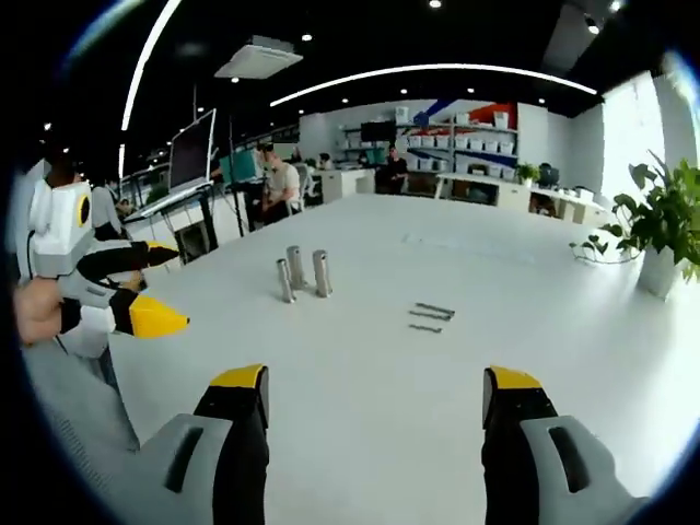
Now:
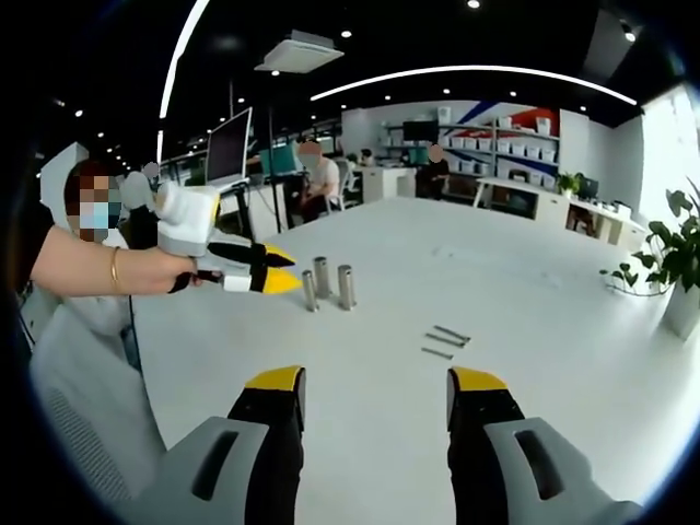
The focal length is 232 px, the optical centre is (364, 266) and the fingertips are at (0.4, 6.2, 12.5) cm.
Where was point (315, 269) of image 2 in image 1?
[289, 258]
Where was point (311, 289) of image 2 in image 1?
[286, 278]
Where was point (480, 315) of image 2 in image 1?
[459, 292]
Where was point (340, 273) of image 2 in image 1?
[315, 260]
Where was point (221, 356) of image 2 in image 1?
[192, 352]
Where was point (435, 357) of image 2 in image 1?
[422, 332]
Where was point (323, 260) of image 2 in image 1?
[296, 249]
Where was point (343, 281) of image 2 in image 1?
[319, 268]
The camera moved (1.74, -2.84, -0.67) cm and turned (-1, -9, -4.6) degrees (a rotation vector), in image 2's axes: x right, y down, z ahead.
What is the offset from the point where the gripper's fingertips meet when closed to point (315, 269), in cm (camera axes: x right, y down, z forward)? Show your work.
In image 1: (289, 258)
Lens distortion: small
Corrected for the turn = (289, 258) rotated by (1, 9, 4.6) degrees = (329, 250)
Disparity in y = 250 - 269 = -19 px
Pixels from centre = 250 - 266 = -16 px
Depth = (focal length * move down - pixels from centre * move ahead) / disparity = (232 * (-2.84) - (-16) * (-0.67)) / (-19) = (-658.88 - 10.72) / (-19) = -669.6 / (-19) = 35.2 cm
Right of the camera = (x - centre x) * depth / focal length = (315 - 364) * 35.2 / 232 = -7.4 cm
Down from the camera = (y - centre y) * depth / focal length = (269 - 266) * 35.2 / 232 = 0.5 cm
From the fingertips = (right, down, depth) - fingertips = (-7.4, 0.5, 35.2) - (0.4, 6.2, 12.5) = (-7.8, -5.7, 22.7) cm
Between the fingers? no
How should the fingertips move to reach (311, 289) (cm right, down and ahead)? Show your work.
In image 1: (286, 278)
Lens distortion: small
Corrected for the turn = (286, 278) rotated by (1, 9, 4.6) degrees = (324, 269)
Disparity in y = 269 - 289 = -20 px
Pixels from centre = 269 - 266 = 3 px
Depth = (focal length * move down - pixels from centre * move ahead) / disparity = (232 * (-2.84) - 3 * (-0.67)) / (-20) = (-658.88 - (-2.01)) / (-20) = -656.87 / (-20) = 32.8 cm
Right of the camera ≈ -7.7 cm
Down from the camera ≈ 3.2 cm
From the fingertips = (right, down, depth) - fingertips = (-7.7, 3.2, 32.8) - (0.4, 6.2, 12.5) = (-8.1, -3.0, 20.3) cm
Between the fingers? no
